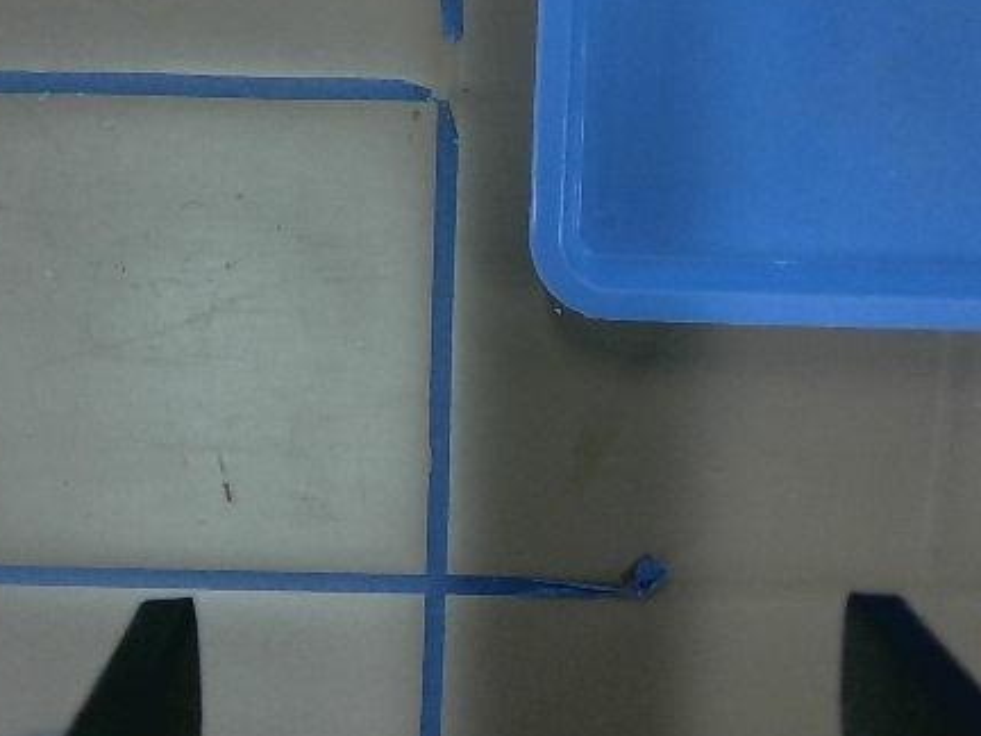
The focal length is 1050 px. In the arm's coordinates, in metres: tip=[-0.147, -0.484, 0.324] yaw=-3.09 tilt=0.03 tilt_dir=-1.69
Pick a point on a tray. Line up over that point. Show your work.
Tray: pixel (850, 89)
Spot straight below the gripper: (473, 288)
Gap right in the picture ≈ 0.175 m
Gap up in the picture ≈ 0.089 m
Picture right, in the arm's axes = (cos(yaw), sin(yaw)) = (cos(-3.09), sin(-3.09)) = (-0.999, -0.052)
Picture up, in the arm's axes = (-sin(yaw), cos(yaw)) = (0.052, -0.999)
Move = gap right × picture right + gap up × picture up = 0.175 × (-0.999, -0.052) + 0.089 × (0.052, -0.999) = (-0.170, -0.098) m
Target = tip + move = (-0.147, -0.484) + (-0.170, -0.098) = (-0.317, -0.582) m
Distance to move = √((-0.170)² + (-0.098)²) = 0.196 m
Already lined up (within 0.02 m)? 0.196 ≥ 0.02, so no
